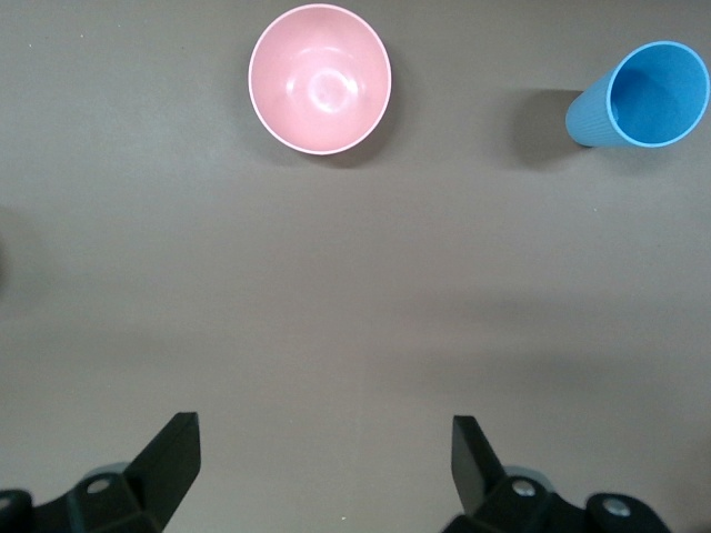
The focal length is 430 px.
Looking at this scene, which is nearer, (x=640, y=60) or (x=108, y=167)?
(x=640, y=60)

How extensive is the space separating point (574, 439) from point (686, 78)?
395mm

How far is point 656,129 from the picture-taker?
0.393 metres

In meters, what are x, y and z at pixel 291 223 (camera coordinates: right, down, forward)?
(-0.074, -0.049, 0.479)

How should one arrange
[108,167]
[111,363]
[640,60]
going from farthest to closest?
[111,363] → [108,167] → [640,60]

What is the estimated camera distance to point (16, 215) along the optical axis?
0.487 meters

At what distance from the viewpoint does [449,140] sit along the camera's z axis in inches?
18.08

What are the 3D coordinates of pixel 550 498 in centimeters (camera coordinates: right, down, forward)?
(4.6, 5.5, 10.2)

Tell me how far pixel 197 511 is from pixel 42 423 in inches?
8.65

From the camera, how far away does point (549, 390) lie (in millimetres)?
500

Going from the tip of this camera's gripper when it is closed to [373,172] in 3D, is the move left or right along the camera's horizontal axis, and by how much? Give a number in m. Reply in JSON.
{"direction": "right", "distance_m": 0.028}

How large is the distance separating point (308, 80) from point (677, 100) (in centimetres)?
34.3

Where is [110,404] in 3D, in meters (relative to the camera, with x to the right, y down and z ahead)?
(-0.302, 0.167, 0.520)

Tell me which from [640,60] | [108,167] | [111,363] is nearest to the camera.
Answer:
[640,60]

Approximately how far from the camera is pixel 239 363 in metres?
0.506

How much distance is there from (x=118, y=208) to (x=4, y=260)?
152 millimetres

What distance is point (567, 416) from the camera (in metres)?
0.505

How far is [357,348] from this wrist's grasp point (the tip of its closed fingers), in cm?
33.5

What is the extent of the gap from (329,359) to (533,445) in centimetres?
26.7

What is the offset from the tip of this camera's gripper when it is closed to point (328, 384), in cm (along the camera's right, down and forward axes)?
(-2.4, 7.7, 34.2)

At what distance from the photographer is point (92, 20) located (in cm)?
45.2

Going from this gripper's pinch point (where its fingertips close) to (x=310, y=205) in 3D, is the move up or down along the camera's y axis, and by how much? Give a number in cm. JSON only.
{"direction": "up", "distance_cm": 12.8}

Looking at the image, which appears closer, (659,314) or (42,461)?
(659,314)

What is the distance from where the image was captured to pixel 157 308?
1.636ft

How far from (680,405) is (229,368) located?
53.2 cm

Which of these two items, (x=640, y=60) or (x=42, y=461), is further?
(x=42, y=461)

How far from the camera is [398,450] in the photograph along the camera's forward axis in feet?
1.698
